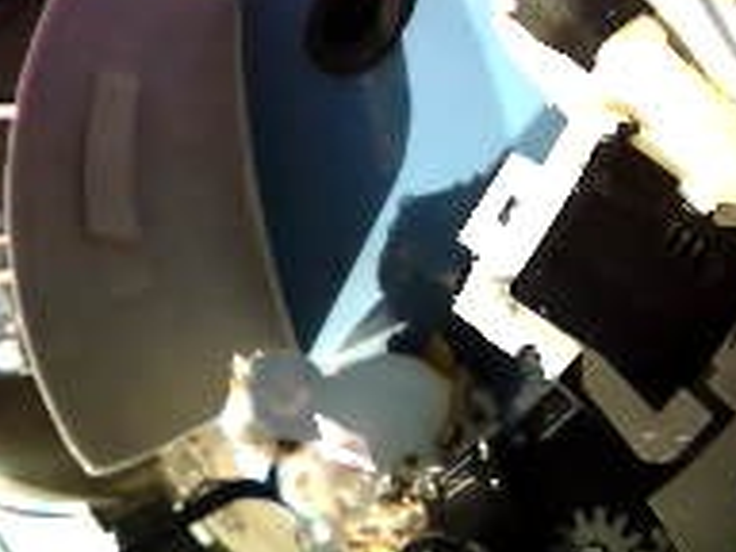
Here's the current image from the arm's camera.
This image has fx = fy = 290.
distance camera to the spot at pixel (343, 143):
14.6 cm
more distant: the spot at pixel (327, 193) or the spot at pixel (423, 377):
The spot at pixel (327, 193)
camera distance the spot at pixel (182, 97) minus the spot at pixel (473, 136):
4.4 cm
distance camera to the spot at pixel (481, 5):
8.3 cm
the spot at pixel (496, 70) observed depth:
9.0 cm
Distance (the spot at pixel (182, 97), the spot at pixel (473, 136)):
18.1 cm
